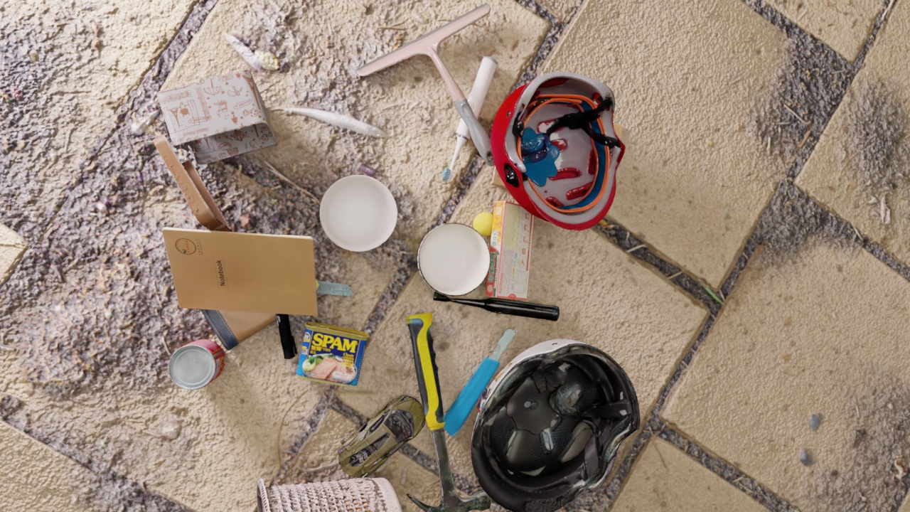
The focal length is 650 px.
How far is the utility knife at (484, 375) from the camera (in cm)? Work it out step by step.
Edge pixels: (514, 329), (446, 431)
Physical size parallel to the image plane ≈ 20.2 cm
Apparent size = √((514 − 446)² + (431 − 329)²) = 123 px
Depth = focal length × physical size ÷ apparent size = 650 × 20.2 ÷ 123 = 106.7 cm
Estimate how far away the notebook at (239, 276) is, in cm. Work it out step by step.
Edge pixels: (169, 268), (315, 277)
Physical size parallel to the image plane ≈ 21.2 cm
Apparent size = √((315 − 169)² + (277 − 268)²) = 146 px
Depth = focal length × physical size ÷ apparent size = 650 × 21.2 ÷ 146 = 94.4 cm
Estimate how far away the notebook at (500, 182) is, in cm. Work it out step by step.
Edge pixels: (491, 180), (623, 131)
Physical size parallel to the image plane ≈ 24.1 cm
Apparent size = √((623 − 491)² + (180 − 131)²) = 141 px
Depth = focal length × physical size ÷ apparent size = 650 × 24.1 ÷ 141 = 111.1 cm
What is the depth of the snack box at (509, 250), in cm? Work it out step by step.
Edge pixels: (513, 203), (506, 298)
Physical size parallel to the image plane ≈ 15.7 cm
Apparent size = √((513 − 506)² + (298 − 203)²) = 95 px
Depth = focal length × physical size ÷ apparent size = 650 × 15.7 ÷ 95 = 107.4 cm
